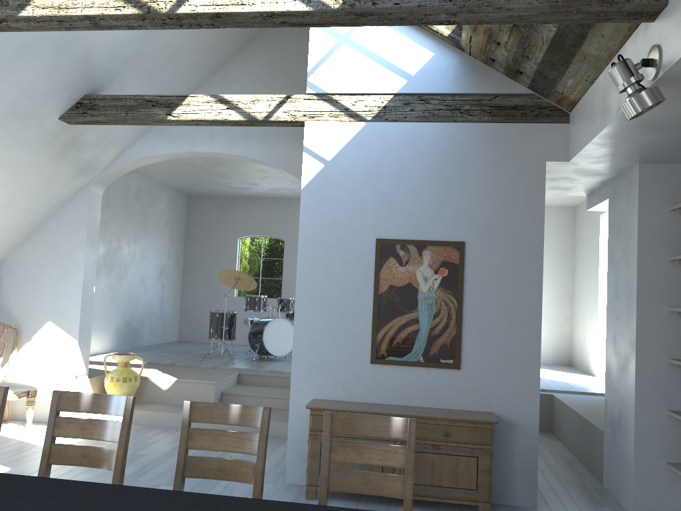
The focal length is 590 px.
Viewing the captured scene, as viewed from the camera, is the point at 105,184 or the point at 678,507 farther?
the point at 105,184

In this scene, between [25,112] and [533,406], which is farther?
[25,112]

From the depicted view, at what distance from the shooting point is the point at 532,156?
4856mm

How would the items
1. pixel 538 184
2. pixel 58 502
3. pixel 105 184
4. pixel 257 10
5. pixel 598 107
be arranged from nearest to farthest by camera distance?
pixel 58 502, pixel 257 10, pixel 598 107, pixel 538 184, pixel 105 184

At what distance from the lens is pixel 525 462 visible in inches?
185

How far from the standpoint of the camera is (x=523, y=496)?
15.3 ft

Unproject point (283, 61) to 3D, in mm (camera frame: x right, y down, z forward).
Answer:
(-631, -2153, 6548)

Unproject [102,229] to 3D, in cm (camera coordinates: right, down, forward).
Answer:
(-360, -40, 892)

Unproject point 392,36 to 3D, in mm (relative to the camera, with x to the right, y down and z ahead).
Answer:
(451, -1891, 5090)

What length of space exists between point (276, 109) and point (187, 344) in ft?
22.9

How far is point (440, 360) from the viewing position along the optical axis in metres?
4.84

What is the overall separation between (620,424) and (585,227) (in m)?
5.92

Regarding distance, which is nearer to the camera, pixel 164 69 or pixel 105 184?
pixel 164 69

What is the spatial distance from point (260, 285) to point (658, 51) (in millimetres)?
9549

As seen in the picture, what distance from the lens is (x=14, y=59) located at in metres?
4.59

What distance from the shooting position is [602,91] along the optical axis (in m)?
3.96

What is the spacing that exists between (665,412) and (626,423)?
31 cm

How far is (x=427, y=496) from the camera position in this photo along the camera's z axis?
4454mm

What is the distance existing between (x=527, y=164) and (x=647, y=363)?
1.83 m

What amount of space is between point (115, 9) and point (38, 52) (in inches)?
71.1

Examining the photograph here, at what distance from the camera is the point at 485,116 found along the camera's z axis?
4.95m

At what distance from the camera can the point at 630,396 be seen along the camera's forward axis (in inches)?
186

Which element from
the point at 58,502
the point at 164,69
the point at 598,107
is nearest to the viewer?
the point at 58,502
